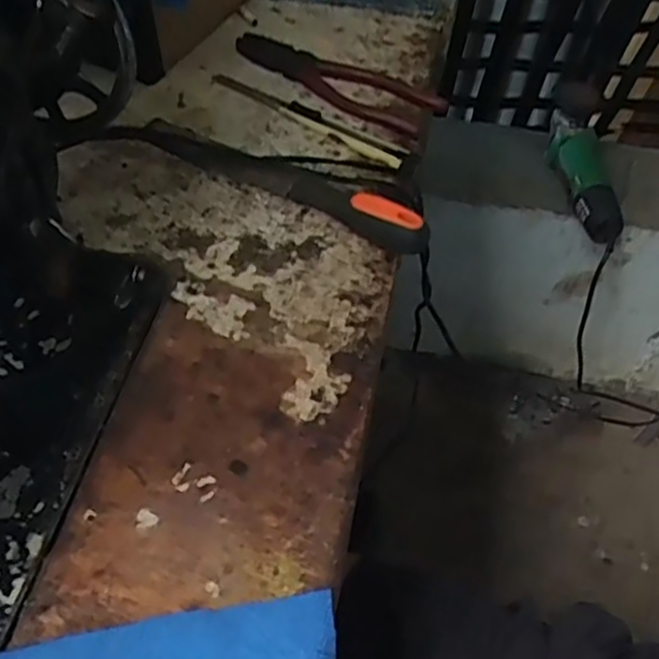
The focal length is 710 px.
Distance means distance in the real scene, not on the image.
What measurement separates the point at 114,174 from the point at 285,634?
360 millimetres

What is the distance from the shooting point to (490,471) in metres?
1.23

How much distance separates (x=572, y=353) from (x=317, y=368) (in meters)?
1.01

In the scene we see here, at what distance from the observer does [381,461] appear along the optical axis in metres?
1.13

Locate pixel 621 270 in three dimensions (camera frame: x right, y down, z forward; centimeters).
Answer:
(48.0, -9.6, 118.7)

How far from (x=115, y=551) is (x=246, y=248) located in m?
0.23

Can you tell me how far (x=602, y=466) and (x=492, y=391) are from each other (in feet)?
0.77

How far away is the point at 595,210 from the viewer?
107.5cm

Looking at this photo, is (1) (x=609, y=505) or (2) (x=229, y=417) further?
(1) (x=609, y=505)

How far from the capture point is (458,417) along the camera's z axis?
1300 millimetres

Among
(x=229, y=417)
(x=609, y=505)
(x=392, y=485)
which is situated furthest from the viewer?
(x=609, y=505)

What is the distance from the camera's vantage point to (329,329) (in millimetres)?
468

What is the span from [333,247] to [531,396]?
95.6cm

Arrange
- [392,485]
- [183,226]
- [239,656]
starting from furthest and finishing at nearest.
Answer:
[392,485], [183,226], [239,656]

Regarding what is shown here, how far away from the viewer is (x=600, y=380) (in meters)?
1.39

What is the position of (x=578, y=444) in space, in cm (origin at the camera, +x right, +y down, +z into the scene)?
(45.9, 21.2, 132.7)

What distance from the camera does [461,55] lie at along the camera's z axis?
1169mm

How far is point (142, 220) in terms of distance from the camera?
0.51 meters

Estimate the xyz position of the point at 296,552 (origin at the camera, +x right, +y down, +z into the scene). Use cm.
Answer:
(-1.7, 11.7, 37.1)

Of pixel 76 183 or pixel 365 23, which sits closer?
pixel 76 183

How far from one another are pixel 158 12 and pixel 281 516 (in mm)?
416

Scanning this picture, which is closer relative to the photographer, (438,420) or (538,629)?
(538,629)

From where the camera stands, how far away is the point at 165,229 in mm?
510
